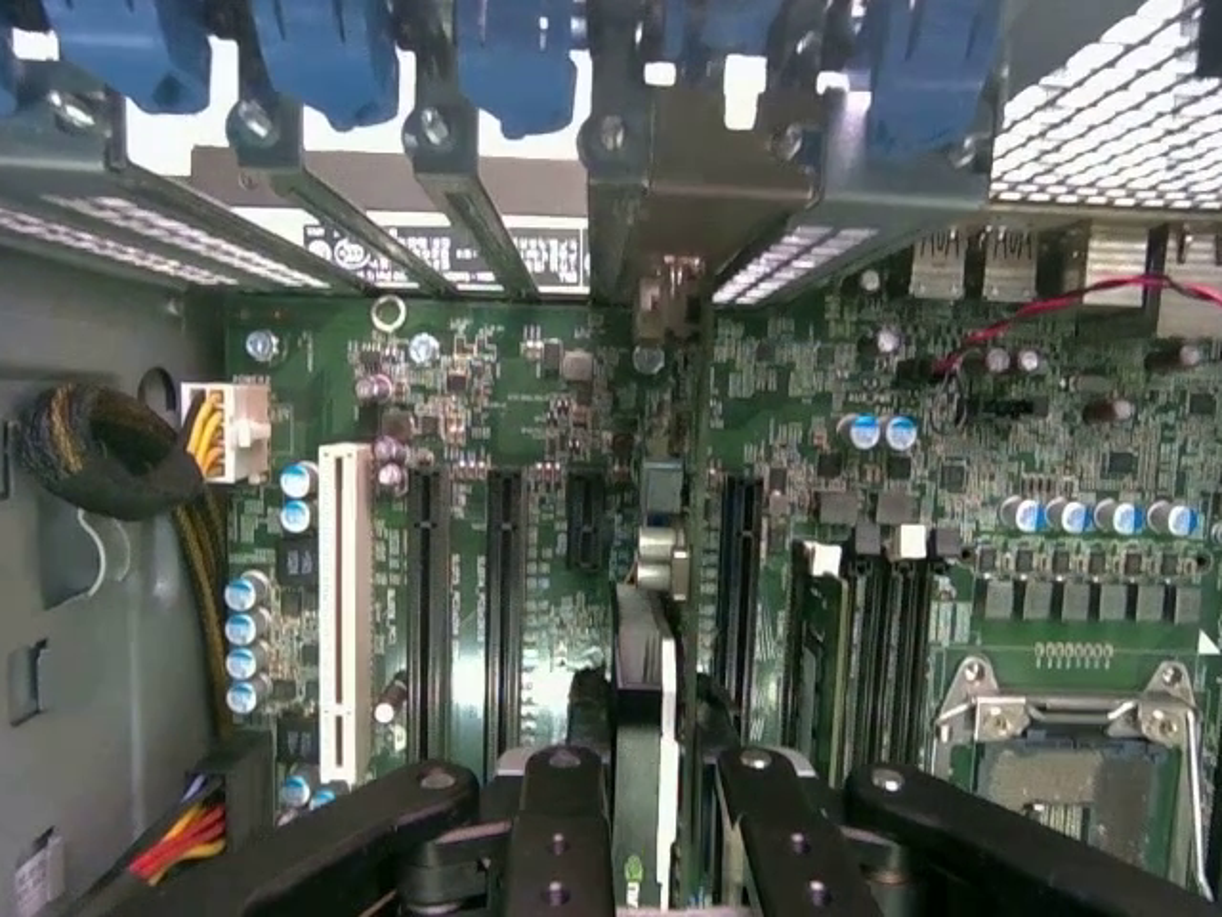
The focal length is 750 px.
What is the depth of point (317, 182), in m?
0.094
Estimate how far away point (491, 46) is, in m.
0.073
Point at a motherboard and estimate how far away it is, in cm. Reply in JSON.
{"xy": [499, 383], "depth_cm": 19.7}
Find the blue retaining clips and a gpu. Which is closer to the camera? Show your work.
Blue retaining clips: at (518, 58), depth ≈ 7.4 cm
Gpu: at (644, 767), depth ≈ 12.8 cm
Comparison: 7.4 < 12.8
Answer: blue retaining clips
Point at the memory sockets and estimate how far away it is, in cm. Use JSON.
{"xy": [869, 652], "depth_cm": 20.4}
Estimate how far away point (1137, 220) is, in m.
0.163
